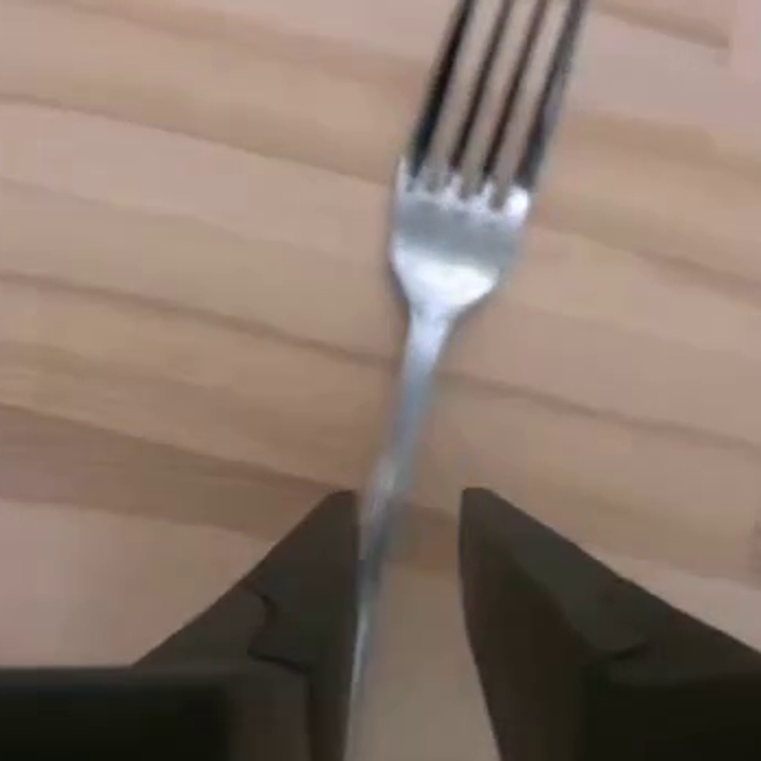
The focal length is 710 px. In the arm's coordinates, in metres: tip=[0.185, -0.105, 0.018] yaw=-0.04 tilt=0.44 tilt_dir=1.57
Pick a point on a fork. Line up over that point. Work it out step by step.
Fork: at (445, 263)
Going straight down, the gripper lands at: (401, 505)
Offset right in the picture ≈ 0.009 m
Offset up in the picture ≈ 0.050 m
Picture right, in the arm's axes = (cos(yaw), sin(yaw)) = (cos(-0.04), sin(-0.04)) = (0.999, -0.040)
Picture up, in the arm's axes = (-sin(yaw), cos(yaw)) = (0.040, 0.999)
Move = offset right * picture right + offset up * picture up = 0.009 * (0.999, -0.040) + 0.050 * (0.040, 0.999) = (0.011, 0.050) m
New position = tip + move = (0.185, -0.105) + (0.011, 0.050) = (0.196, -0.055) m
Distance to move = sqrt(0.011^2 + 0.050^2) = 0.051 m
Lined up already (within 0.02 m)? 0.051 >= 0.02, so no
